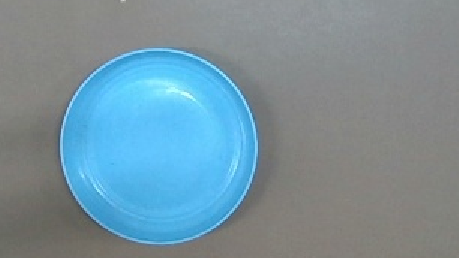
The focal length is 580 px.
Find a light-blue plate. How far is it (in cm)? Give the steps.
Location: (158, 141)
Edges: (60, 146), (257, 146)
Apparent size = 257 - 60 = 197 px
Real size ≈ 19.9 cm
Distance from the camera = focal length × real size / apparent size = 580 × 19.9 / 197 = 58.6 cm
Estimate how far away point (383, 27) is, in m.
0.586
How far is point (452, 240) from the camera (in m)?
0.591
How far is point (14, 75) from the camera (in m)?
0.606
